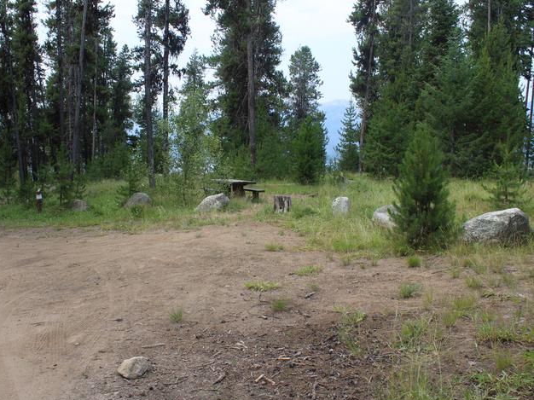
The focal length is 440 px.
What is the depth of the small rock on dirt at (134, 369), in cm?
397.5
